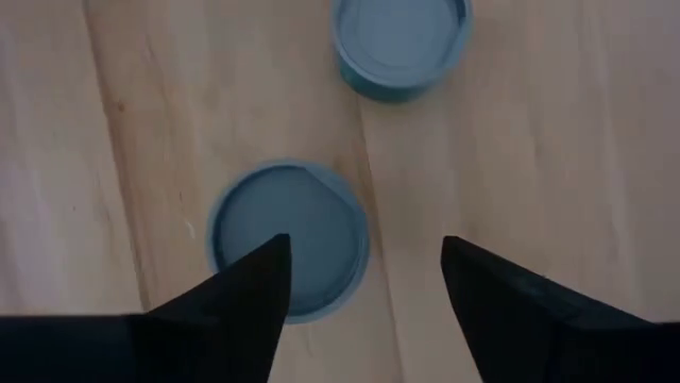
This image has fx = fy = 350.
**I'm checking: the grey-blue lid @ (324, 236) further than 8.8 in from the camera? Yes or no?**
No.

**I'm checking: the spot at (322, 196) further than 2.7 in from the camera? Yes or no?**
Yes.

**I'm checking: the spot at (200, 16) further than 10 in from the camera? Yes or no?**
No.

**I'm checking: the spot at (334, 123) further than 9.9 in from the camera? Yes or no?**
No.

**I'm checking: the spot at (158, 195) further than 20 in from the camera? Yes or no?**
No.

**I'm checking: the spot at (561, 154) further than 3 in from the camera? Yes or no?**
Yes.

